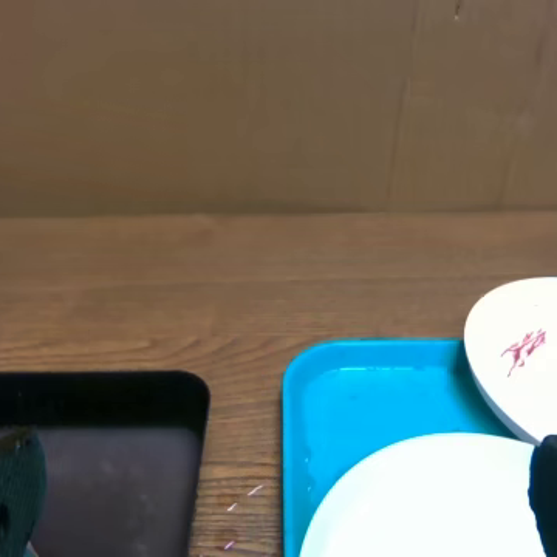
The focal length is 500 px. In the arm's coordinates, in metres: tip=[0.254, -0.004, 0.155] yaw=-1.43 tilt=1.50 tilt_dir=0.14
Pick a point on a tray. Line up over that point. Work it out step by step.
Tray: pixel (356, 404)
Going straight down, the gripper lands: below the picture
Error right in the picture ≈ 0.049 m
Error up in the picture ≈ 0.181 m
Picture right, in the arm's axes = (cos(yaw), sin(yaw)) = (cos(-1.43), sin(-1.43)) = (0.140, -0.990)
Picture up, in the arm's axes = (-sin(yaw), cos(yaw)) = (0.990, 0.140)
Move = error right * picture right + error up * picture up = 0.049 * (0.140, -0.990) + 0.181 * (0.990, 0.140) = (0.186, -0.023) m
New position = tip + move = (0.254, -0.004) + (0.186, -0.023) = (0.440, -0.027) m
Distance to move = sqrt(0.186^2 + (-0.023)^2) = 0.187 m
Lined up already (within 0.02 m)? 0.187 >= 0.02, so no
